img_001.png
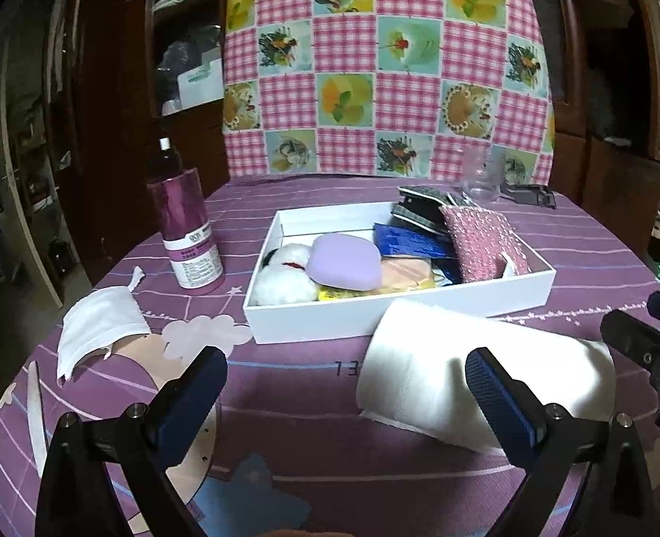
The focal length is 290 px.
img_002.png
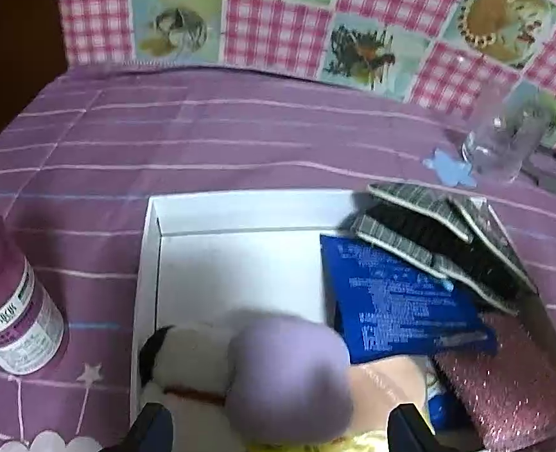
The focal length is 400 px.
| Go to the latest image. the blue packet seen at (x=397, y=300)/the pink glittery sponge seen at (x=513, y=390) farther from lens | The blue packet. |
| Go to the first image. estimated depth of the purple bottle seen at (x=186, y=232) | 26.2 cm. |
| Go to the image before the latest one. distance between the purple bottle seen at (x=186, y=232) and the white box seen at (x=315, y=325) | 16.2 cm. |
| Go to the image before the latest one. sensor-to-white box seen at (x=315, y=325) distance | 21.4 cm. |
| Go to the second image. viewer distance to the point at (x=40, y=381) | 20.4 cm. |
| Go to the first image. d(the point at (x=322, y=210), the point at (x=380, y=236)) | 9.2 cm. |
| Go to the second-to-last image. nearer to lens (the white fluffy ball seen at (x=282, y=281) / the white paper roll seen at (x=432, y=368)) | The white paper roll. |
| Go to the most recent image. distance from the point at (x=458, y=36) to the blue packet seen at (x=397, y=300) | 35.7 cm. |
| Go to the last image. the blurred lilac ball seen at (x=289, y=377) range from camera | 17.3 cm. |
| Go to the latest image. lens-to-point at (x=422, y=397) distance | 18.8 cm. |
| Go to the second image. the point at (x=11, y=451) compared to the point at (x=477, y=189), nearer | The point at (x=11, y=451). |
